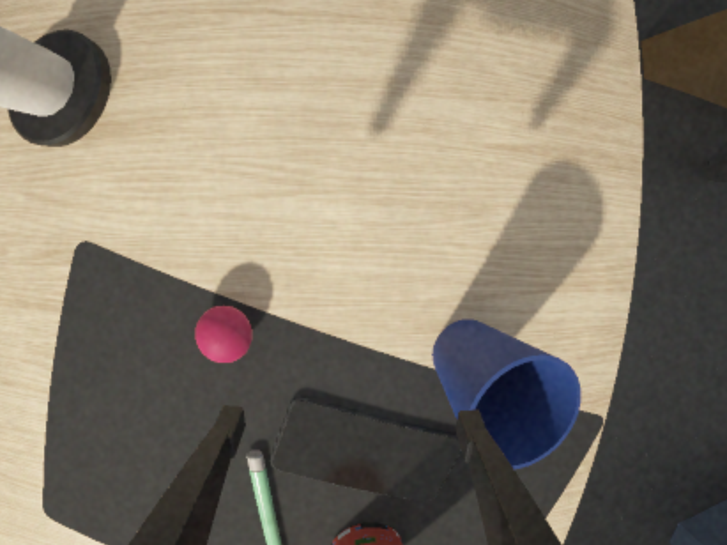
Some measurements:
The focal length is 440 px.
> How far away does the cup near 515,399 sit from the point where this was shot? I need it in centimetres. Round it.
29 cm from the camera.
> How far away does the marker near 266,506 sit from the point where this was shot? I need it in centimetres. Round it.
33 cm from the camera.
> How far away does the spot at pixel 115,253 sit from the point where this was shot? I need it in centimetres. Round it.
29 cm from the camera.
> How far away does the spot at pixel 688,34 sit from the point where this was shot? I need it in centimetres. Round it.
84 cm from the camera.
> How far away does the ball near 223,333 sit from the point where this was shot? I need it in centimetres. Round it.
27 cm from the camera.
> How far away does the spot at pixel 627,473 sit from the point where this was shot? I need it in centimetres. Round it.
134 cm from the camera.
